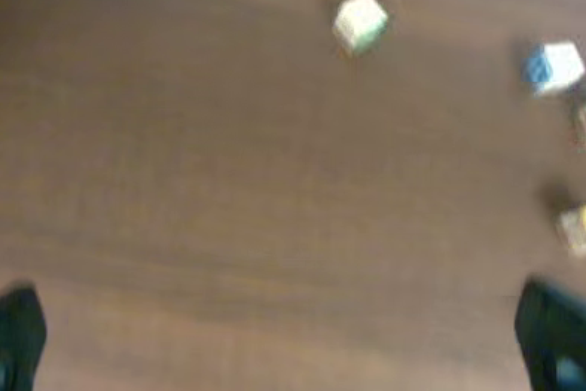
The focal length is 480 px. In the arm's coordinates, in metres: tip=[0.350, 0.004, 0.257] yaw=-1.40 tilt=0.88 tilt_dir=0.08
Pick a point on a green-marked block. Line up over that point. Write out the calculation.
Green-marked block: at (360, 20)
Where the gripper would land: (240, 338)
Offset right in the picture ≈ 0.090 m
Offset up in the picture ≈ 0.252 m
Picture right, in the arm's axes = (cos(yaw), sin(yaw)) = (cos(-1.40), sin(-1.40)) = (0.170, -0.985)
Picture up, in the arm's axes = (-sin(yaw), cos(yaw)) = (0.985, 0.170)
Move = offset right · picture right + offset up · picture up = 0.090 · (0.170, -0.985) + 0.252 · (0.985, 0.170) = (0.264, -0.046) m
Target = tip + move = (0.350, 0.004) + (0.264, -0.046) = (0.614, -0.042) m
Length of the move = √(0.264² + (-0.046)²) = 0.268 m
Lined up to begin with (within 0.02 m)? 0.268 ≥ 0.02, so no
